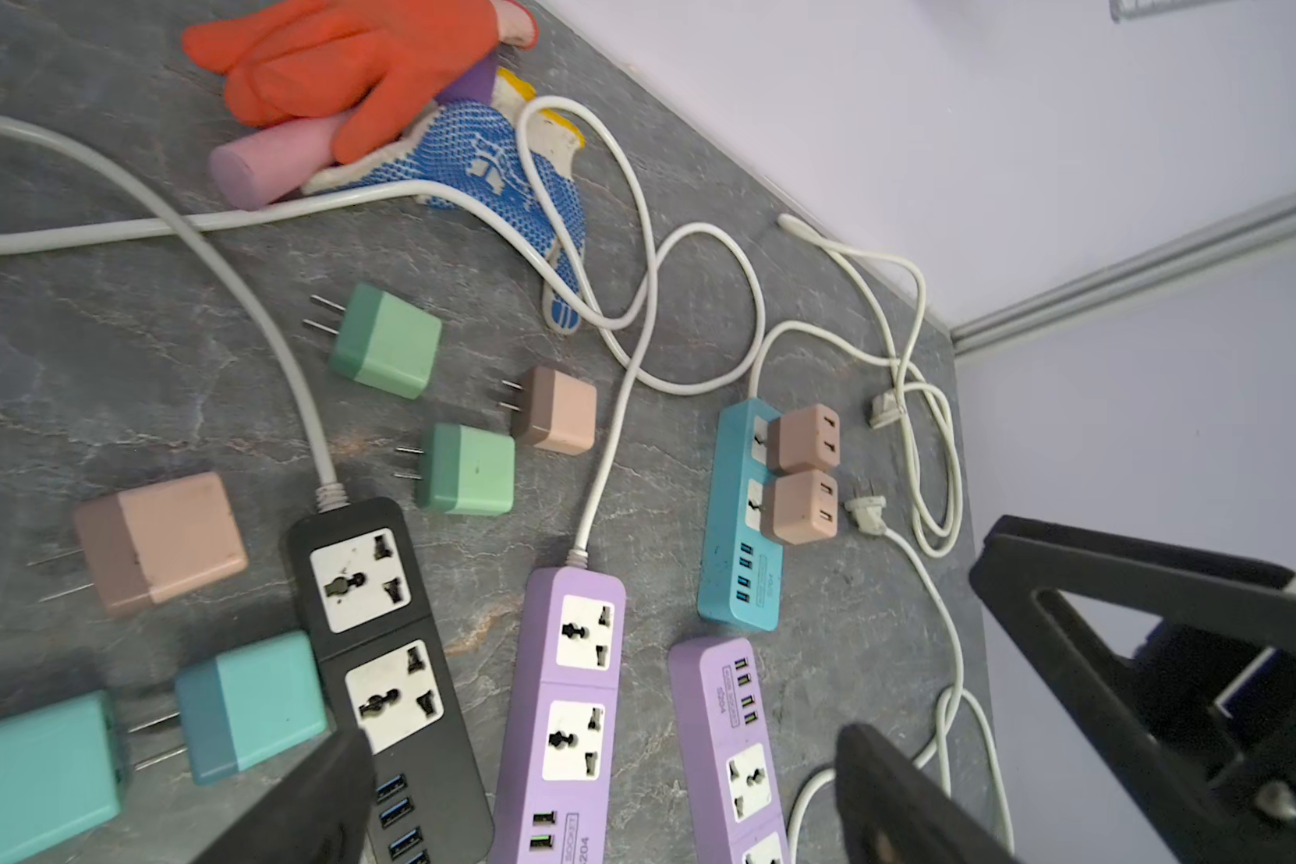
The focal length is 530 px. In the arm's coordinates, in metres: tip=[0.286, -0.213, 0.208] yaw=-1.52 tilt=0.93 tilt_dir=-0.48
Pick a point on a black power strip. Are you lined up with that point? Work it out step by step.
Black power strip: at (352, 557)
Spot straight below the gripper: (370, 688)
Error right in the image ≈ -0.014 m
Error up in the image ≈ 0.051 m
Image right, in the arm's axes = (cos(yaw), sin(yaw)) = (cos(-1.52), sin(-1.52)) = (0.051, -0.999)
Image up, in the arm's axes = (-sin(yaw), cos(yaw)) = (0.999, 0.051)
Move = error right × image right + error up × image up = -0.014 × (0.051, -0.999) + 0.051 × (0.999, 0.051) = (0.050, 0.017) m
New position = tip + move = (0.286, -0.213) + (0.050, 0.017) = (0.336, -0.196) m
Distance to move = √(0.050² + 0.017²) = 0.053 m
Lined up (within 0.02 m)? 0.053 ≥ 0.02, so no
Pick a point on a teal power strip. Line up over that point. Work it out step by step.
Teal power strip: at (736, 589)
Spot straight below the gripper: (370, 688)
Error right in the image ≈ 0.226 m
Error up in the image ≈ 0.047 m
Image right, in the arm's axes = (cos(yaw), sin(yaw)) = (cos(-1.52), sin(-1.52)) = (0.051, -0.999)
Image up, in the arm's axes = (-sin(yaw), cos(yaw)) = (0.999, 0.051)
Move = error right × image right + error up × image up = 0.226 × (0.051, -0.999) + 0.047 × (0.999, 0.051) = (0.058, -0.223) m
New position = tip + move = (0.286, -0.213) + (0.058, -0.223) = (0.344, -0.436) m
Distance to move = √(0.058² + (-0.223)²) = 0.230 m
Lined up to begin with (within 0.02 m)? 0.230 ≥ 0.02, so no
